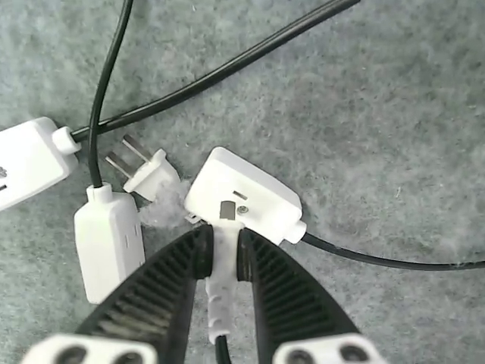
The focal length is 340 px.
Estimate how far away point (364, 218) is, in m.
0.17
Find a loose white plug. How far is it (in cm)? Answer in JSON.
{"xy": [151, 171], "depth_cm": 15.7}
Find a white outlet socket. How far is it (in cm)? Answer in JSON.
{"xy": [242, 202], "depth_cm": 15.1}
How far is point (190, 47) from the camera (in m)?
0.15
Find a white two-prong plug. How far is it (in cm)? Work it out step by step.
Location: (218, 289)
Opposite edges: (214, 343), (230, 201)
Apparent span = √((230 − 214)² + (343 − 201)²) = 143 px
True span ≈ 5.6 cm
Distance from the camera = focal length × true span ÷ apparent span = 340 × 5.6 ÷ 143 = 13.3 cm
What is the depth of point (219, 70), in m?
0.15
